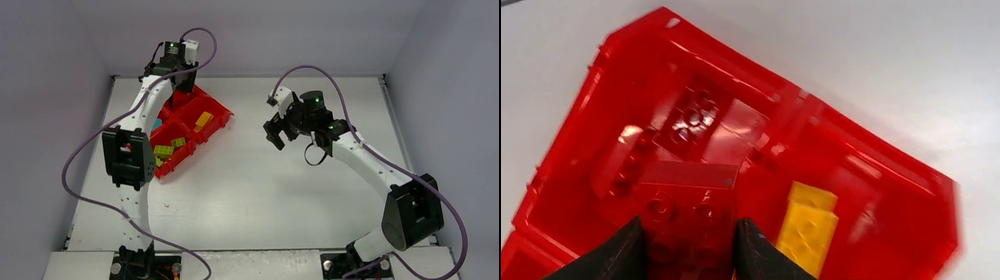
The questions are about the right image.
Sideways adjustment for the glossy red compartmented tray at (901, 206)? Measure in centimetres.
15.1 cm to the right
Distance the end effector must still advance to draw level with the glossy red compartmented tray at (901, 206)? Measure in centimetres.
approximately 7.4 cm
